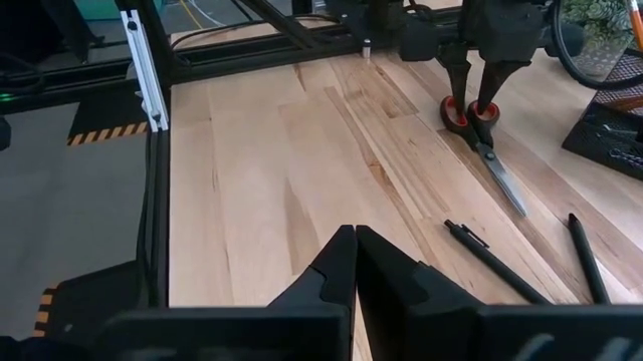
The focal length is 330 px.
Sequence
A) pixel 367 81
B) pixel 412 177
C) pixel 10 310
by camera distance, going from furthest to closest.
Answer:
pixel 10 310 > pixel 367 81 > pixel 412 177

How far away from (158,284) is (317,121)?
0.252m

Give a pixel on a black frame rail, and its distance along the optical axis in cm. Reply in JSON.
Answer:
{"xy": [159, 201], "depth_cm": 33.3}

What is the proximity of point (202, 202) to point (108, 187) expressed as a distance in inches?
56.38

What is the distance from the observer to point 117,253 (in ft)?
4.060

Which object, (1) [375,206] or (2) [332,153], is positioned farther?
(2) [332,153]

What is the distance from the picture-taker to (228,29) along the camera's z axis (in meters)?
0.597

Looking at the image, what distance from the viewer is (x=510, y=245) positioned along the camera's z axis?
11.42 inches

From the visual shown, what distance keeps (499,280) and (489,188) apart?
0.104 m

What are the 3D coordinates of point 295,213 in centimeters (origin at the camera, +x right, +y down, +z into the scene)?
(-3.2, 3.2, 31.9)

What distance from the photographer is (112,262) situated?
1.213 meters

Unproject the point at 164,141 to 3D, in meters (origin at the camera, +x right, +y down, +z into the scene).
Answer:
(-0.200, -0.047, 0.395)

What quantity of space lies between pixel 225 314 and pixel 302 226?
0.276 metres

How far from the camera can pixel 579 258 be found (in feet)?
0.920

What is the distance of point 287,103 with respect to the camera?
17.44 inches

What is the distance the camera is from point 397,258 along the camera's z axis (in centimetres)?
7.8

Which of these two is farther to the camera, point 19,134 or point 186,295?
point 19,134

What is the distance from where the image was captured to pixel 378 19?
521mm
